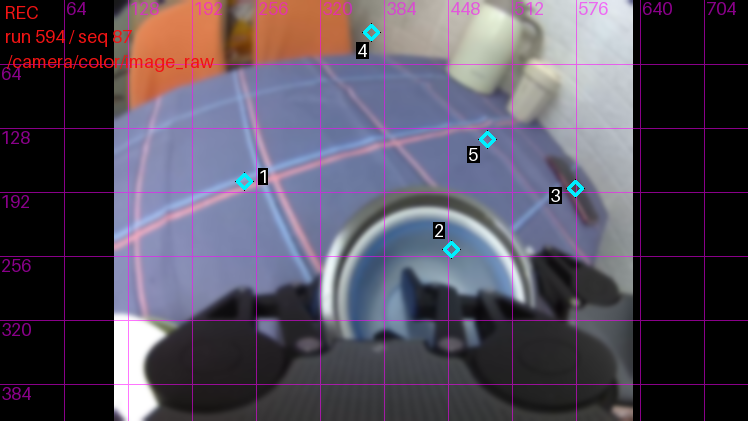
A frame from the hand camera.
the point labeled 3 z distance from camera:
34.0 cm
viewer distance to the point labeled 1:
19.5 cm
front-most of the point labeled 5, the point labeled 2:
the point labeled 2
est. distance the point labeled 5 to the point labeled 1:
33.7 cm
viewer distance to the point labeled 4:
79.6 cm
